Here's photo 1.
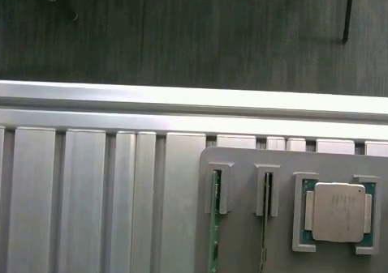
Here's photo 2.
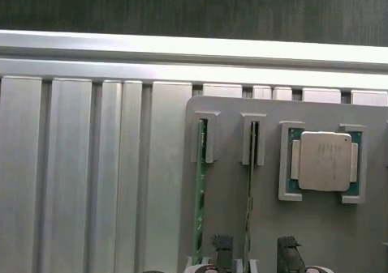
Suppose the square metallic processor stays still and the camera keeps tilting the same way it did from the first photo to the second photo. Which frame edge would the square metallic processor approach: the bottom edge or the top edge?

the top edge

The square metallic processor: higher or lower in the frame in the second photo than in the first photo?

higher

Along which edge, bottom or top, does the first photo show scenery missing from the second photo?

top

